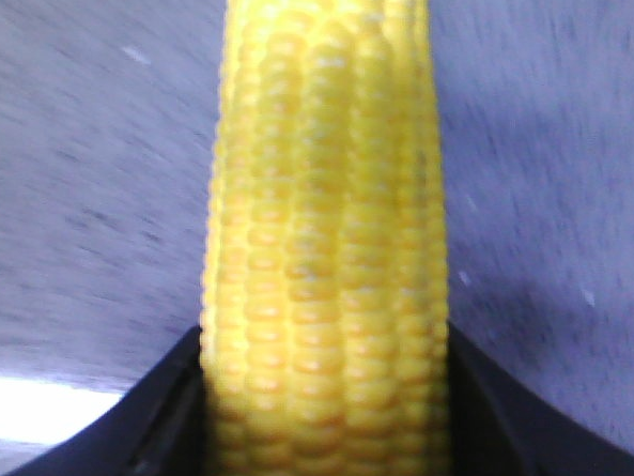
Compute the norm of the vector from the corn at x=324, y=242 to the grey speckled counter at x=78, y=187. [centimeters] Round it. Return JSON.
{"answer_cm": 14}
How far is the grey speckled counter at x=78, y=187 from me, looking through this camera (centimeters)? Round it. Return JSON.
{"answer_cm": 20}
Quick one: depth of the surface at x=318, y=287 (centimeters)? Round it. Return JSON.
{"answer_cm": 9}
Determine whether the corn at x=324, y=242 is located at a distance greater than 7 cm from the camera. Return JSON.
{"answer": true}
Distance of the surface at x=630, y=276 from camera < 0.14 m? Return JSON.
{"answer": false}
